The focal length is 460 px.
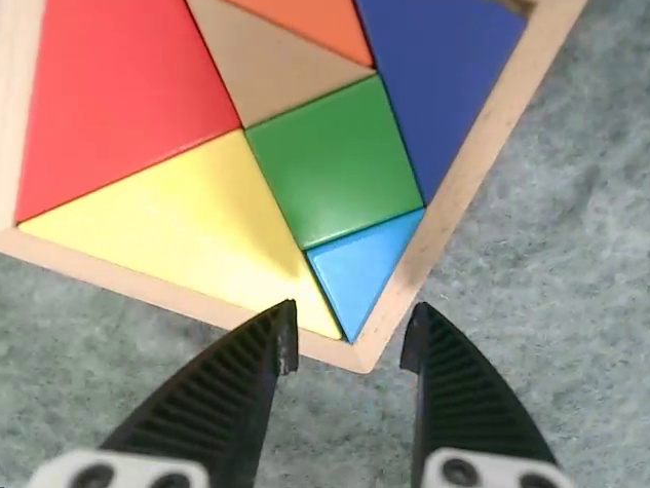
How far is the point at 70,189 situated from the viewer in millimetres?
127

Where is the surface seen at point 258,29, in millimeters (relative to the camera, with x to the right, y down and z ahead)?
(-16, -50, 109)

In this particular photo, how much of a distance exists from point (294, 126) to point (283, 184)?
1.6cm

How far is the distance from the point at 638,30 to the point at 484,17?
1.64 inches

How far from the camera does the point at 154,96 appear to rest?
0.379 feet

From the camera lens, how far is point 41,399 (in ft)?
0.588

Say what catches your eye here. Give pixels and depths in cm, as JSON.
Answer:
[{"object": "red triangle", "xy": [109, 101], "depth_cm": 11.6}, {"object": "square wooden tray", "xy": [478, 151], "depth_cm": 11.9}, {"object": "tan triangle", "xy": [267, 63], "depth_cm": 11.2}, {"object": "light blue triangle", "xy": [354, 269], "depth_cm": 13.6}, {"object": "yellow triangle", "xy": [192, 244], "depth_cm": 13.3}, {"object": "green square", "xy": [335, 166], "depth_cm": 12.2}]

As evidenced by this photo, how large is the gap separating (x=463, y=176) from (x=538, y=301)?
0.185 ft

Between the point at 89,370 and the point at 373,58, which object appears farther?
the point at 89,370

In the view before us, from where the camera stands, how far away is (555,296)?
0.148m

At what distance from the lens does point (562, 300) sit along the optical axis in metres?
0.149

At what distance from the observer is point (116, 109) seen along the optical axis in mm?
117

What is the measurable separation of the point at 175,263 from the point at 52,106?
0.166ft

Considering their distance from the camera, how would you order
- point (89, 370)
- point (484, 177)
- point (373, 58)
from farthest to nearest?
point (89, 370) → point (484, 177) → point (373, 58)

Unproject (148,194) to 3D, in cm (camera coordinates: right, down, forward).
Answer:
(-4.8, -1.3, 12.7)

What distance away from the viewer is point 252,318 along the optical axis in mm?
115

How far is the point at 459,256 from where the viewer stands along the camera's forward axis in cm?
14.4

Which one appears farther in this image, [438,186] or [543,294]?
[543,294]
